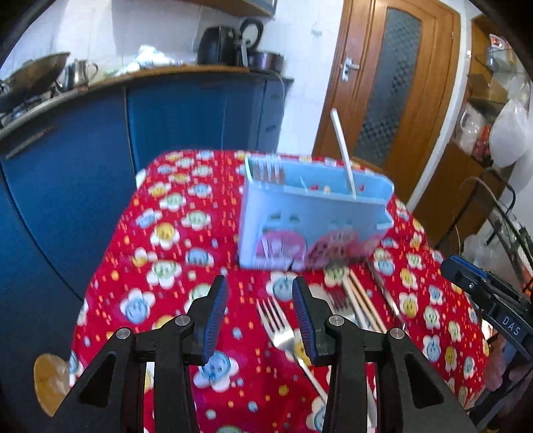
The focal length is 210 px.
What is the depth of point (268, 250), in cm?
21.3
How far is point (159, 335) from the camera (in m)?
0.07
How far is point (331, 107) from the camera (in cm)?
120.0
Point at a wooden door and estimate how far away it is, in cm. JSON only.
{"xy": [393, 83], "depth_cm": 89.4}
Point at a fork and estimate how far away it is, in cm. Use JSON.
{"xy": [276, 319], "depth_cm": 18.8}
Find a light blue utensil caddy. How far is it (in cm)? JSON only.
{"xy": [312, 213], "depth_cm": 18.3}
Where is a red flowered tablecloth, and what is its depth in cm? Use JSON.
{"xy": [160, 233], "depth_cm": 25.1}
